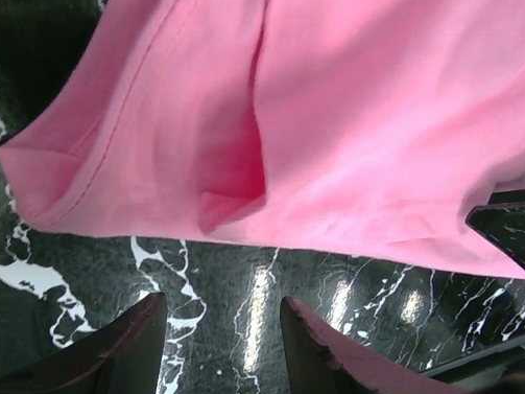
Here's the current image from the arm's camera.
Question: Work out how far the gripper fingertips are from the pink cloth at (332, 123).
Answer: roughly 2.9 inches

